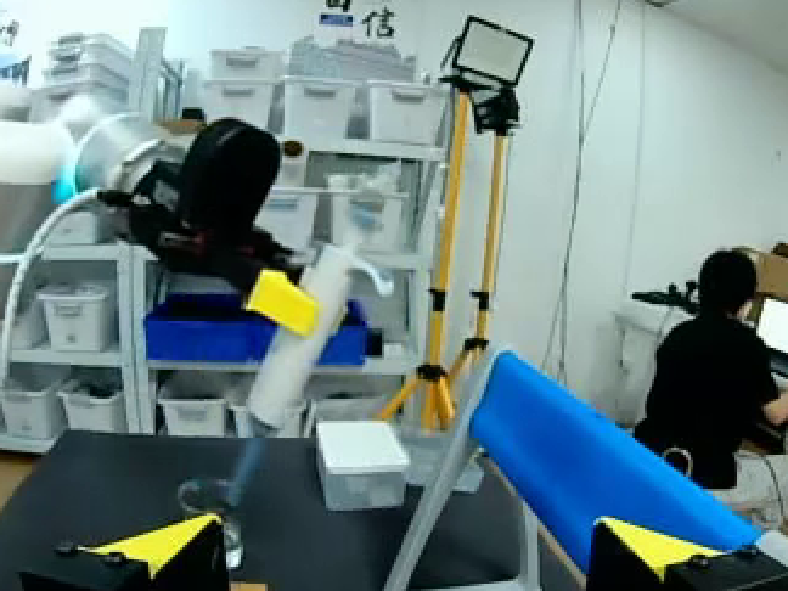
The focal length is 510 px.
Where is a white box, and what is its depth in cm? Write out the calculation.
Location: (361, 458)
Edge pixels: (317, 465), (407, 465)
Span in pixels = 407 - 317 = 90 px
Physical span ≈ 11.0 cm
Depth = focal length · physical span / span in pixels = 510 · 11.0 / 90 = 62.3 cm
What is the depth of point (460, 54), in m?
1.52
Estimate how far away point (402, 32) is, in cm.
215.8
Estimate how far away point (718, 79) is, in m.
2.57
